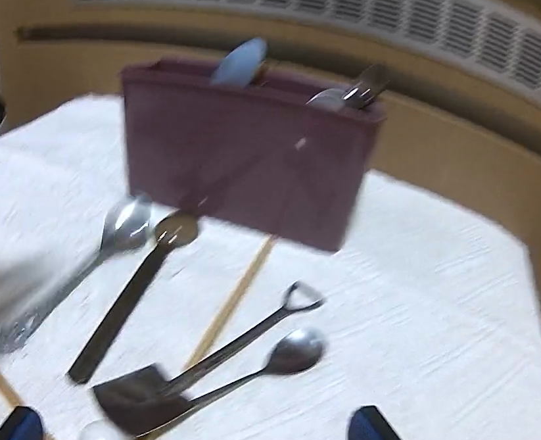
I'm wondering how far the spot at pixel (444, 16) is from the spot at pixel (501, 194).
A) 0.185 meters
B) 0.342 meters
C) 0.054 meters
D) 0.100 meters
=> A
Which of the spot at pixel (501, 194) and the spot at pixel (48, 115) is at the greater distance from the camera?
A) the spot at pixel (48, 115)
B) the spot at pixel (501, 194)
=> A
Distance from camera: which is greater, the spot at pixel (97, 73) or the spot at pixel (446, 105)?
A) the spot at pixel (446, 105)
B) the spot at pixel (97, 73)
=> B
